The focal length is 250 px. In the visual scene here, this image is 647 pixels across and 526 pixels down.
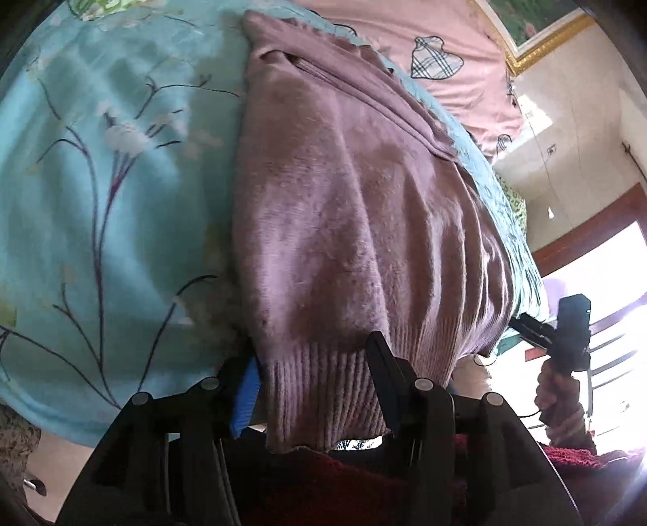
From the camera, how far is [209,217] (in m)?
0.124

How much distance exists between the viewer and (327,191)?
13.5cm

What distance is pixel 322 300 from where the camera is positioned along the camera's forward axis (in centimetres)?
12.3

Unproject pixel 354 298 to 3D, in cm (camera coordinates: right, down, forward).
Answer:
(1.8, 1.3, 12.2)

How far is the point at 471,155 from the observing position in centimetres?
65.6

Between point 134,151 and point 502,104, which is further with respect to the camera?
point 502,104

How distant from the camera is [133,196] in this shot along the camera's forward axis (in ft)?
0.326

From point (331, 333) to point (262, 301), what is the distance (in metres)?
0.037

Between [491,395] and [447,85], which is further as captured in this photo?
[447,85]

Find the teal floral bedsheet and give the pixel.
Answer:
(113,170)

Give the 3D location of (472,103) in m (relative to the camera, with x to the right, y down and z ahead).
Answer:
(0.611, -0.668, 0.679)

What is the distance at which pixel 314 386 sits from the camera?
117 mm

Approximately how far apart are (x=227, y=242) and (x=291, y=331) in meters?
0.057

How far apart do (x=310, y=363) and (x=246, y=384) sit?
1.70 inches

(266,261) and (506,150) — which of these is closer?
(266,261)

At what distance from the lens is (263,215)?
11.7 centimetres

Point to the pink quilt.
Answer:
[437, 36]

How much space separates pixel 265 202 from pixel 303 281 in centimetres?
4.4

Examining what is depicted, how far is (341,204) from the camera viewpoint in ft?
0.447
